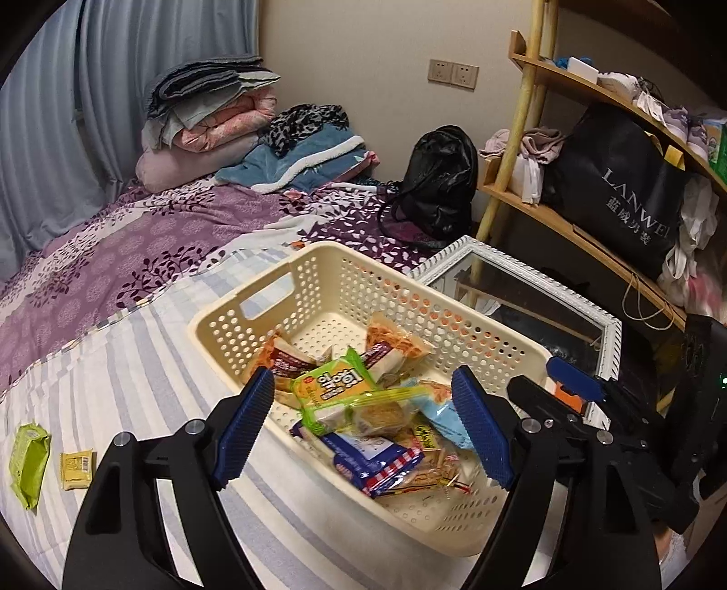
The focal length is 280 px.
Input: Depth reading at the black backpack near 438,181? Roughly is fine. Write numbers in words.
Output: Sixty-five centimetres.
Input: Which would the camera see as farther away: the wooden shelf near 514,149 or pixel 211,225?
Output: Pixel 211,225.
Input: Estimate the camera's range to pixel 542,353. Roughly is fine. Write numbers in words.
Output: Twenty-one centimetres.
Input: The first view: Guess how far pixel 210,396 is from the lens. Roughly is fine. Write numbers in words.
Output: Twenty-seven centimetres.
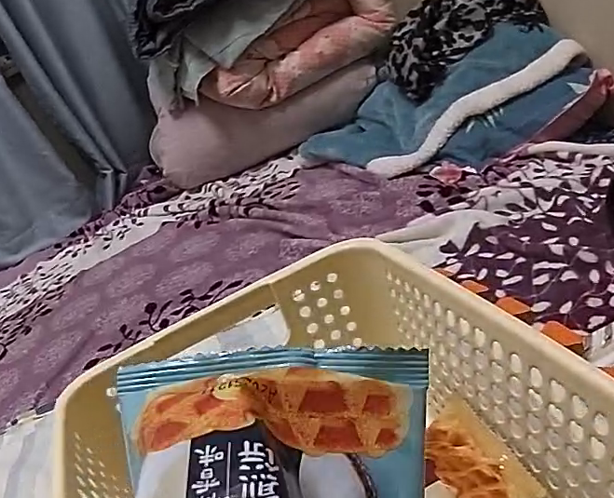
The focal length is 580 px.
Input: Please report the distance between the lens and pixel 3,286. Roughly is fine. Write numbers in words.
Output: One hundred twenty-five centimetres.
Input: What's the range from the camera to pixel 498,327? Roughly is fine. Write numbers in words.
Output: Twenty-one centimetres.
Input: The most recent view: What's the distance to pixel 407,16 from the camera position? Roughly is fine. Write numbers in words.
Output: One hundred eighteen centimetres.
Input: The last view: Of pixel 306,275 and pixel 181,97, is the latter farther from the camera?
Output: Yes.
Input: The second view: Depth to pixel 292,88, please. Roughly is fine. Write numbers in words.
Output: One hundred twenty-one centimetres.
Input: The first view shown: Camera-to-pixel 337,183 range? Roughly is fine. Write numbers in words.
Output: Ninety-five centimetres.
